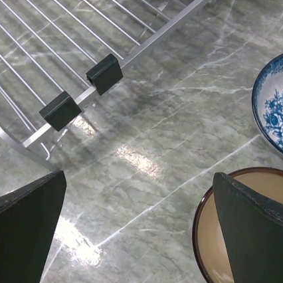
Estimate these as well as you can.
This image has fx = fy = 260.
Q: Estimate how far the dark brown bowl at (x=211, y=244) sits to the left or right of the gripper tips.
A: Right: 2.2 inches
